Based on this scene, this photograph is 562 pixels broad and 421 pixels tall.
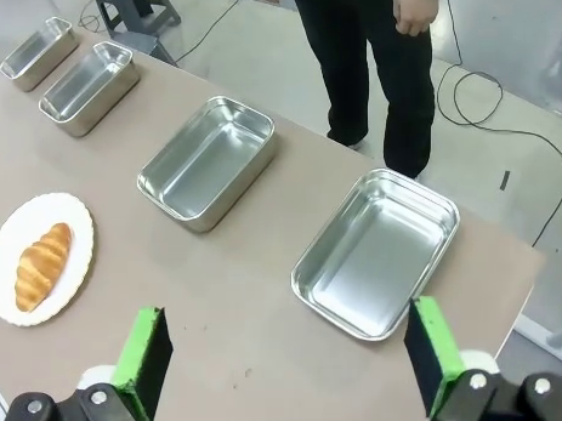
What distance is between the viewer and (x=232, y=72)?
203.7 centimetres

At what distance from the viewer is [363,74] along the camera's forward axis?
4.326 feet

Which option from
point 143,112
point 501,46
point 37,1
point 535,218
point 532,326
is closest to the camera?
point 143,112

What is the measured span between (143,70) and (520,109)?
4.922ft

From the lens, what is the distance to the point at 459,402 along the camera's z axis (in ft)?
0.285

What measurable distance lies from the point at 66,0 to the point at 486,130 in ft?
10.103

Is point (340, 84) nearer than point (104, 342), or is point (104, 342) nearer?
point (104, 342)

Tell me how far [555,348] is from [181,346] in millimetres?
1127

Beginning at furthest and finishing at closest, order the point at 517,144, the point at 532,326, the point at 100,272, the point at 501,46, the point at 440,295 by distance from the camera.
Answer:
1. the point at 501,46
2. the point at 517,144
3. the point at 532,326
4. the point at 100,272
5. the point at 440,295

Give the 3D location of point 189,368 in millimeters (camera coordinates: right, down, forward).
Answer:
(-107, 190, 493)

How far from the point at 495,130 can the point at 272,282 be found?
4.641ft

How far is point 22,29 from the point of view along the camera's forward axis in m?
2.771

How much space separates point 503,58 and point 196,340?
1853mm

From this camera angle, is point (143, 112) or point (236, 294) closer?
point (236, 294)

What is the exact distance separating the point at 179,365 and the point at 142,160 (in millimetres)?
328

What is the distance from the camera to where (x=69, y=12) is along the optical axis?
8.910 feet

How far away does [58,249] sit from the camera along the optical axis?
22.92 inches

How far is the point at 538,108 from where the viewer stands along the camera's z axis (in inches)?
61.94

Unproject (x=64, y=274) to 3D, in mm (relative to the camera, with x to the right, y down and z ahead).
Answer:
(-314, 96, 581)

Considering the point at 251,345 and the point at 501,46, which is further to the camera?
the point at 501,46

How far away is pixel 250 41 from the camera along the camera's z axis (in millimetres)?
2115

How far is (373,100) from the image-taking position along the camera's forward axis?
5.810 ft

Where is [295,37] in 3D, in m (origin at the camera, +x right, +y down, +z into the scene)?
(0.077, -0.861, 2.057)
